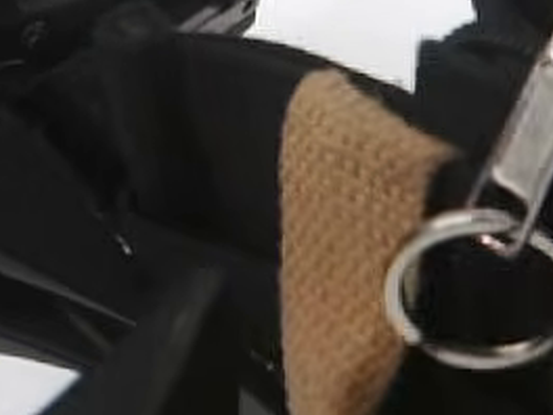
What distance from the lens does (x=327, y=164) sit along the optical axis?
0.131 m

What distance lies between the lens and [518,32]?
0.140 meters

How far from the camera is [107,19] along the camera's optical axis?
0.170 meters

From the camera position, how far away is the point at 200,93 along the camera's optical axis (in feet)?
0.553

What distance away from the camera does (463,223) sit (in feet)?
0.387

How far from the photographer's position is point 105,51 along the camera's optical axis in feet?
0.552

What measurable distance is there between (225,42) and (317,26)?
0.300 meters

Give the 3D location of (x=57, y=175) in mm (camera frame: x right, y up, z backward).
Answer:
(-39, 6, -192)

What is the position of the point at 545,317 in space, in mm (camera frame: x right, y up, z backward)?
(33, -13, -123)

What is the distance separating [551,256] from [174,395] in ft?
0.157

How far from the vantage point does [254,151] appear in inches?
6.51

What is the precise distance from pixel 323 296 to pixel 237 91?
1.67 inches

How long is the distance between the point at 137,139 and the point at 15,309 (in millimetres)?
58

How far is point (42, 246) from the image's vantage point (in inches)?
7.45

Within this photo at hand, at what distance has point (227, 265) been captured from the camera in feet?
0.572

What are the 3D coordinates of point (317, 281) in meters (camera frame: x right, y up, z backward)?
(0.005, -0.010, -0.137)
